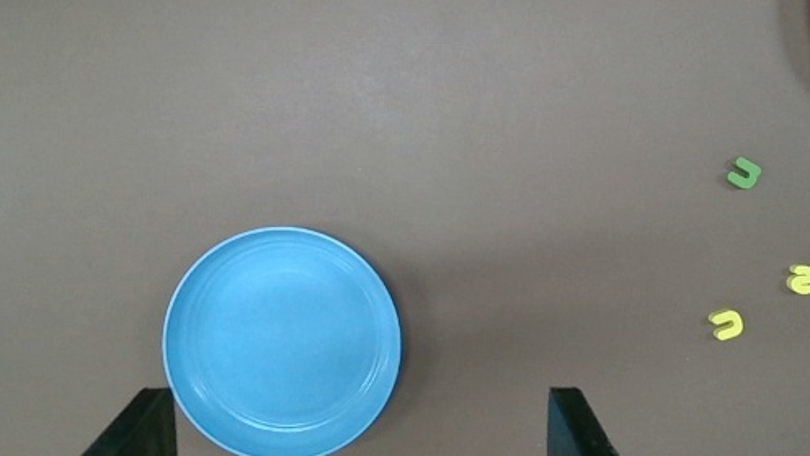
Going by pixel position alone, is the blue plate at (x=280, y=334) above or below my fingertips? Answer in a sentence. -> In the image, the blue plate at (x=280, y=334) is above the fingertips.
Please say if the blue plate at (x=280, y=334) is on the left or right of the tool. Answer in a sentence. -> I'm going with left.
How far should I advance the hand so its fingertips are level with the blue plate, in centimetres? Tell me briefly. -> Close to 36.9 centimetres.
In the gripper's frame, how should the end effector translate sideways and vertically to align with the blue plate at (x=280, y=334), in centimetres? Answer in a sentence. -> Move the gripper 9.6 centimetres left and 11.8 centimetres down.
